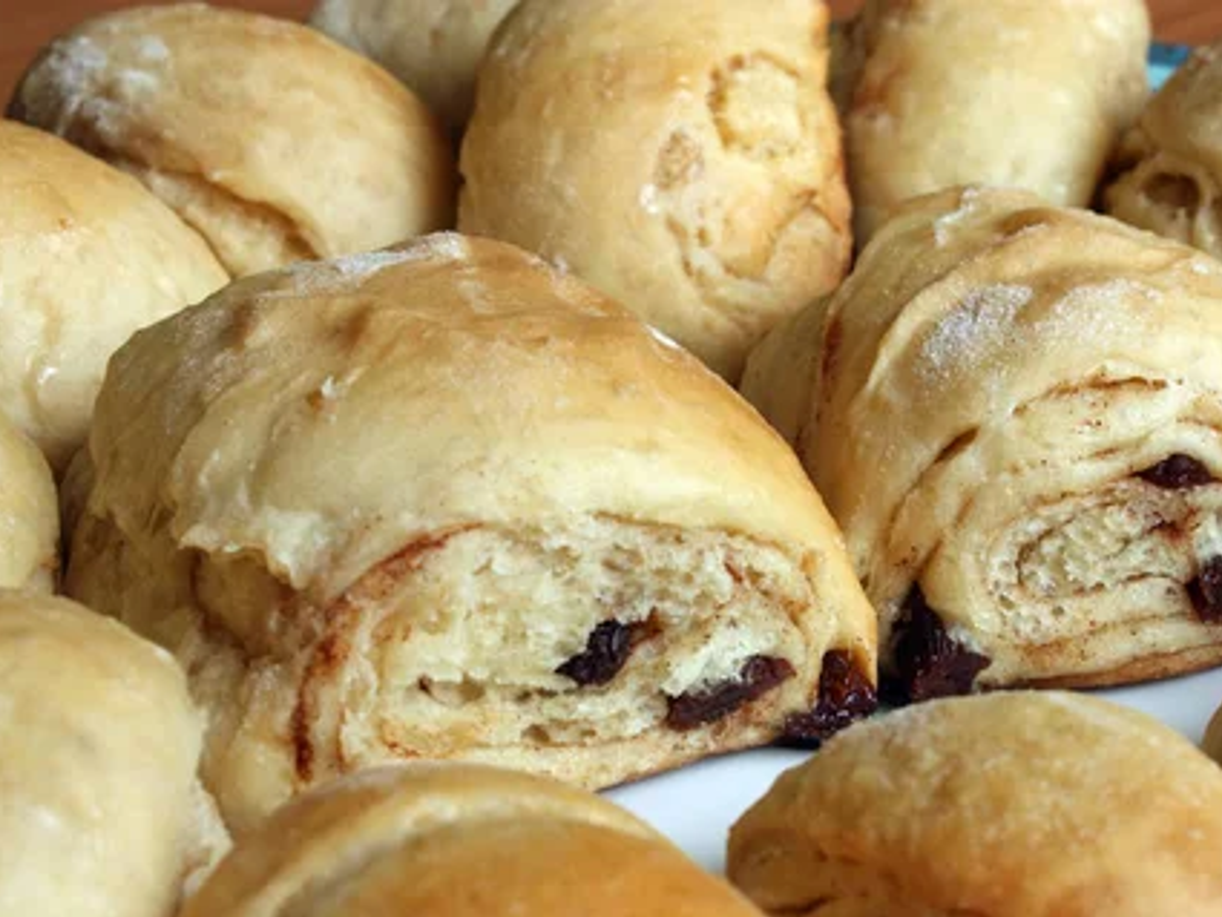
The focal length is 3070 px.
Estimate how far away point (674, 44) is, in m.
0.38
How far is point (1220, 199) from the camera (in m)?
0.39
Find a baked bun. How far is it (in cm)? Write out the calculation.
Location: (458, 530)
Endpoints: (90, 449), (872, 616)
Span in pixels = √((872 - 90)² + (616 - 449)²) = 800 px
Actual span ≈ 8.2 cm
Distance = focal length × actual span / span in pixels = 3070 × 8.2 / 800 = 31.5 cm
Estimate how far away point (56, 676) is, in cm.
27.8
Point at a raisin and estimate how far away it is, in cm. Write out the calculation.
Location: (728, 694)
Endpoints: (668, 722), (789, 665)
Span in pixels = √((789 - 668)² + (722 - 665)²) = 134 px
Actual span ≈ 1.4 cm
Distance = focal length × actual span / span in pixels = 3070 × 1.4 / 134 = 32.1 cm
